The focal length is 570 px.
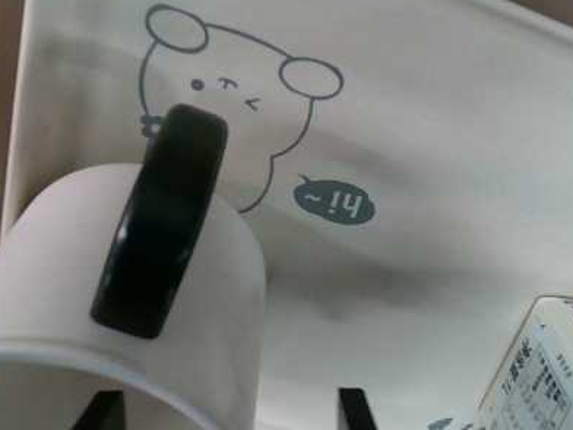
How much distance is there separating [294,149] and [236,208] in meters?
0.030

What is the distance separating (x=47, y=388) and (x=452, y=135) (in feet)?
0.508

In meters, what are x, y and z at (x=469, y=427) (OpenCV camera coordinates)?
(0.082, 0.095, 0.257)

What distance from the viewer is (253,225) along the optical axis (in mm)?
198

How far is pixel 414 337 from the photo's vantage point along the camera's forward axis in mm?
226

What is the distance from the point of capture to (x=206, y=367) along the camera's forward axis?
0.129 metres

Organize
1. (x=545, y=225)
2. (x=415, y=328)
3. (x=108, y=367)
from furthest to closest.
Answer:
(x=415, y=328) → (x=545, y=225) → (x=108, y=367)

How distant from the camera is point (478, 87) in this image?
0.167 metres

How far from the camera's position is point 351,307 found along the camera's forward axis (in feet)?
0.716

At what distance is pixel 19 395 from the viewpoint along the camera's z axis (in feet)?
0.585

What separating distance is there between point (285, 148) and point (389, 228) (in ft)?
0.154

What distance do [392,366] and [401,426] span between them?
4.1 cm

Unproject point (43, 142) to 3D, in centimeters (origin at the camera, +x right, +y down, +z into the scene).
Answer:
(-7.7, -2.3, 17.7)

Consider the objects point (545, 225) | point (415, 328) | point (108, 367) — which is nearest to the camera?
point (108, 367)

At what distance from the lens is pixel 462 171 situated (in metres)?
0.184

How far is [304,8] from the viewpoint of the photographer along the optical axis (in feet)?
0.511

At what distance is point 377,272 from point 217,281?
7.6 cm

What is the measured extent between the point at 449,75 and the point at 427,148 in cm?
2.4

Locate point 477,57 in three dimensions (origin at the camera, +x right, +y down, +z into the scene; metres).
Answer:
(0.054, -0.045, 0.162)

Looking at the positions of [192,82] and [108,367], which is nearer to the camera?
[108,367]

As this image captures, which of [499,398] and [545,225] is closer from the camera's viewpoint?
[545,225]

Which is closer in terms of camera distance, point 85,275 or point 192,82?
point 85,275

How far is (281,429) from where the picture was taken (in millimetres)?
262
